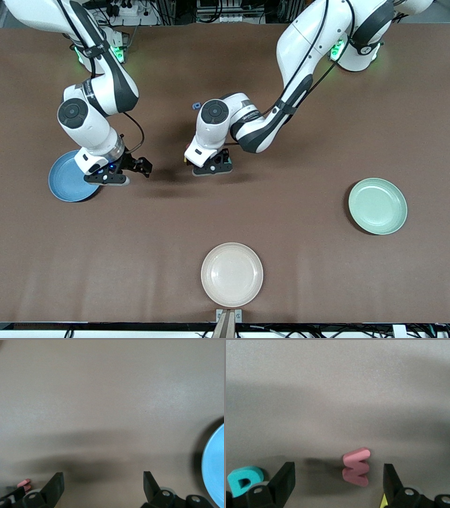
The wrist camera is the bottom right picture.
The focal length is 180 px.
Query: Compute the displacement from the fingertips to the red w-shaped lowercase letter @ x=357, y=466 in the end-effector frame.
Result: Right 0.017 m, up 0.006 m and forward 0.004 m
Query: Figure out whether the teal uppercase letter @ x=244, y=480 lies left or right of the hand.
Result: Left
